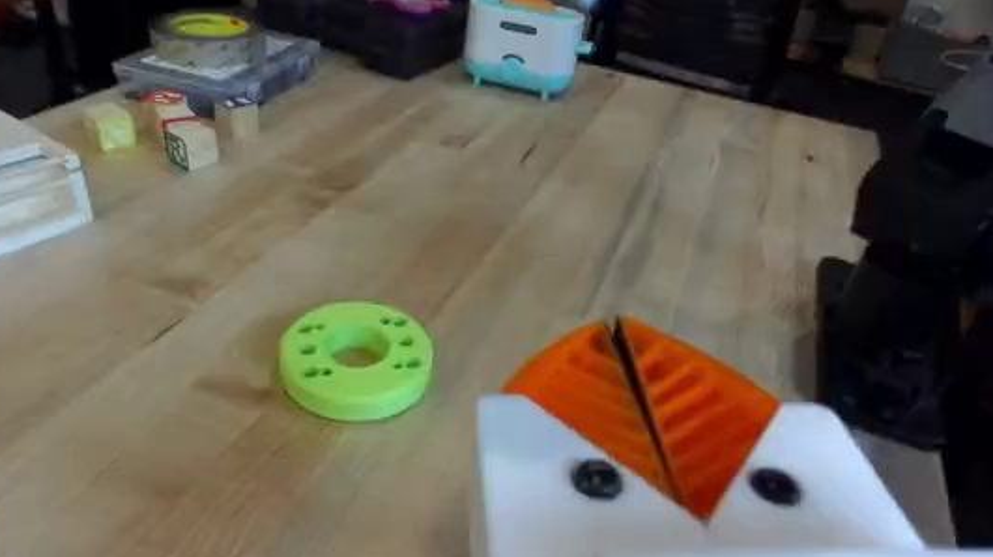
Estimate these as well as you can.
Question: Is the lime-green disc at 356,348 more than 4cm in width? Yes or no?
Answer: Yes

